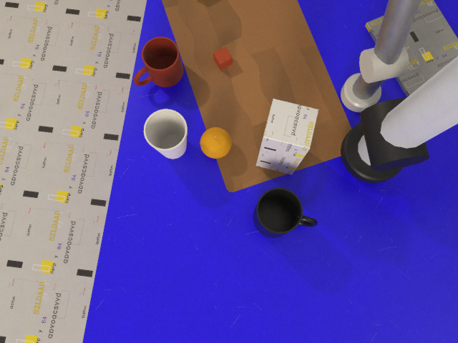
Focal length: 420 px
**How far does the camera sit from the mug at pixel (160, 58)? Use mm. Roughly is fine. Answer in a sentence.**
The distance from the camera to the mug at pixel (160, 58) is 906 mm.

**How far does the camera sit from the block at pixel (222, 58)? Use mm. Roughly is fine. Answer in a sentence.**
The distance from the camera to the block at pixel (222, 58) is 877 mm.

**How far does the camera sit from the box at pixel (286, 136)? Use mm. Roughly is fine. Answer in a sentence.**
The distance from the camera to the box at pixel (286, 136) is 665 mm.

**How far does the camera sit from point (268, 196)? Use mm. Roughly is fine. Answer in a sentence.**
The distance from the camera to point (268, 196) is 807 mm.

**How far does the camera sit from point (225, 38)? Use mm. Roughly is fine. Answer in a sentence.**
The distance from the camera to point (225, 38) is 920 mm.

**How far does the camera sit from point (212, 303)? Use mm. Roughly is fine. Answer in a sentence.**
The distance from the camera to point (212, 303) is 799 mm.

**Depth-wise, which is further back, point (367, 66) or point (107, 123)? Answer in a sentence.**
Comparing point (107, 123) and point (367, 66), the more distant object is point (107, 123).

